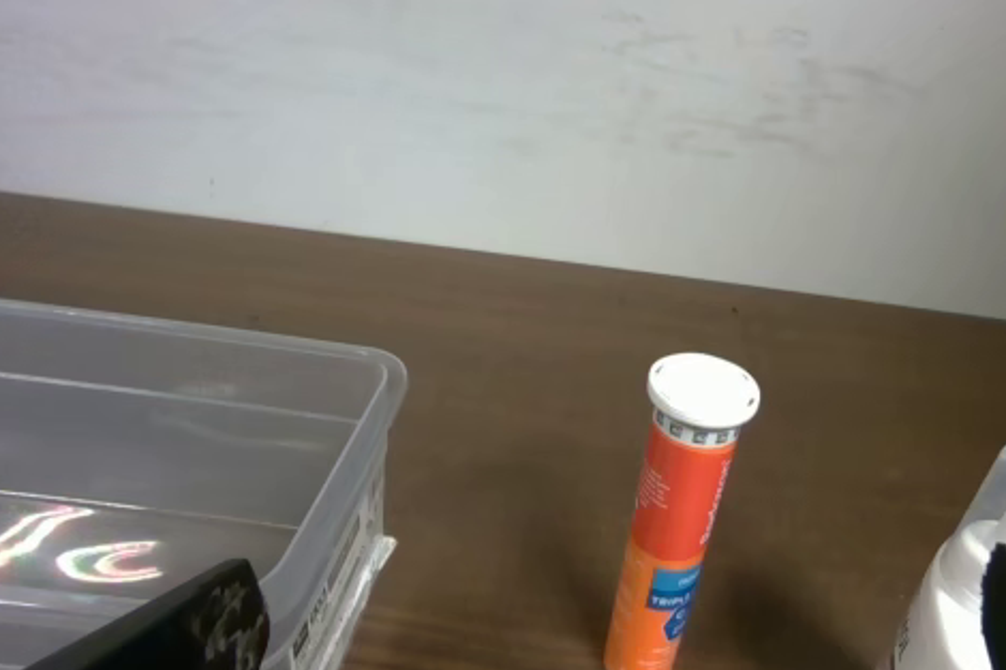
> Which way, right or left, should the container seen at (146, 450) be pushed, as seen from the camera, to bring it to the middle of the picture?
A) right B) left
A
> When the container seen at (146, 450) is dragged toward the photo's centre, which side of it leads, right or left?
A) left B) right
B
